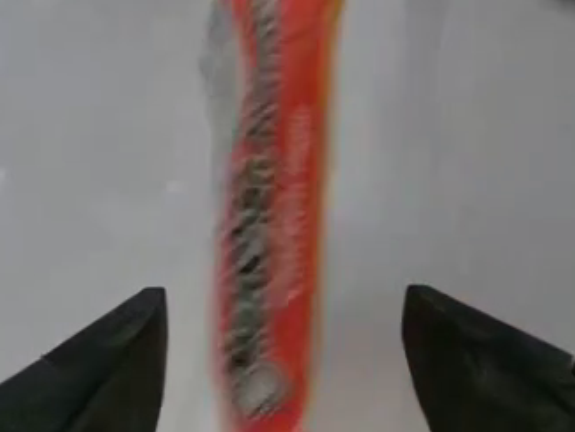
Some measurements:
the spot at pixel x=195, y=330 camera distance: 262mm.
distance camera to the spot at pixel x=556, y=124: 314mm.
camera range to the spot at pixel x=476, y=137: 312mm.
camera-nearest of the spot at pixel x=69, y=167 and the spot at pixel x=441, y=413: The spot at pixel x=441, y=413.
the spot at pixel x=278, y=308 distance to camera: 135mm.
